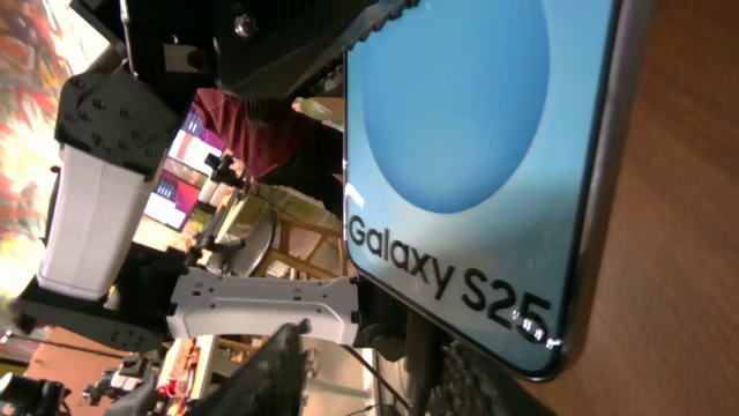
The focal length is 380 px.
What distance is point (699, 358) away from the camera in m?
0.297

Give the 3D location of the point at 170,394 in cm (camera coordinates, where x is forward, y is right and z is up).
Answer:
(143.8, -75.8, -72.5)

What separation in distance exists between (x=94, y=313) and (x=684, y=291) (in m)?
0.527

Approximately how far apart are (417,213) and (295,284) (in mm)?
355

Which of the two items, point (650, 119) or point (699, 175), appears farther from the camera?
point (650, 119)

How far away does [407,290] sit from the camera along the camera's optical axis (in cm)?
9.1

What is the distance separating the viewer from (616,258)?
379 mm

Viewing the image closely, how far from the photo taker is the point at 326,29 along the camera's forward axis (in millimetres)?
90

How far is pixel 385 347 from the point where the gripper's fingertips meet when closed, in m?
0.346

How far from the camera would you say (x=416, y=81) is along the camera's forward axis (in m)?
0.078

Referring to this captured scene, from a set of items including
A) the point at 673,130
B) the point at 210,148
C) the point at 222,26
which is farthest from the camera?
the point at 210,148

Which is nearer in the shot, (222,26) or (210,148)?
(222,26)

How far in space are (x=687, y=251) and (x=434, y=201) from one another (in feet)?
1.227

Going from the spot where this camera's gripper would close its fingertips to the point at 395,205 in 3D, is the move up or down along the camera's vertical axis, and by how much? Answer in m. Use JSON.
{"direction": "up", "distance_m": 0.035}

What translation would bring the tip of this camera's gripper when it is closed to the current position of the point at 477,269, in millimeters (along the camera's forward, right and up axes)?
(-23, 22, 23)

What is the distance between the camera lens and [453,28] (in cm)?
6.9

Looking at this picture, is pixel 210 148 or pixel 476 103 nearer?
pixel 476 103

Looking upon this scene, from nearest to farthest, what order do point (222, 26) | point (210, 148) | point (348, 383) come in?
point (222, 26) → point (348, 383) → point (210, 148)

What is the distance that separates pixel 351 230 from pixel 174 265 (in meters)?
0.361

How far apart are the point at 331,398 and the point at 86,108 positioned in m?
2.169

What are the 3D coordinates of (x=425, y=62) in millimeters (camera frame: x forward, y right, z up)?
(75, 12, 29)

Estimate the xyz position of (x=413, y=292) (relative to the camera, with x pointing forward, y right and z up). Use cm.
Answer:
(8.9, 1.1, -2.0)

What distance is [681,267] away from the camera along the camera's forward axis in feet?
1.084

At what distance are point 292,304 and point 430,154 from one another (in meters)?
0.353

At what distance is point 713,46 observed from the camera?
1.271ft

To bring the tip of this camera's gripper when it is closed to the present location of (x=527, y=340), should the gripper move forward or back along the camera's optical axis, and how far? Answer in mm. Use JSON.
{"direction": "back", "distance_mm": 30}

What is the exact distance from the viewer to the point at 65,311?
13.03 inches
